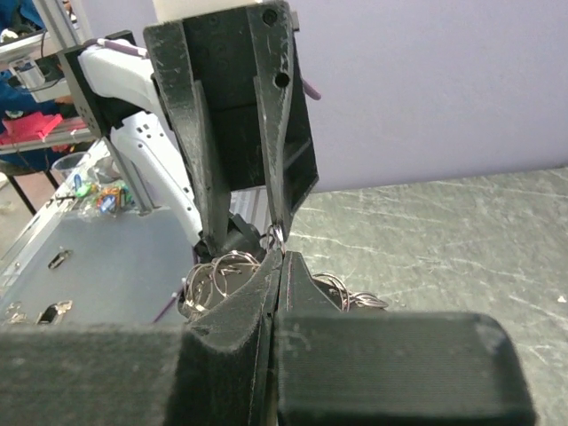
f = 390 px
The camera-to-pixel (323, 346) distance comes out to 0.032 m.
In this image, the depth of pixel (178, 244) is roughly 0.761 m.
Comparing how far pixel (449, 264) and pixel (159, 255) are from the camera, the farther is pixel (159, 255).
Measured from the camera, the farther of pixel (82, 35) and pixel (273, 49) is pixel (82, 35).
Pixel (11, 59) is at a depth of 0.753 m.
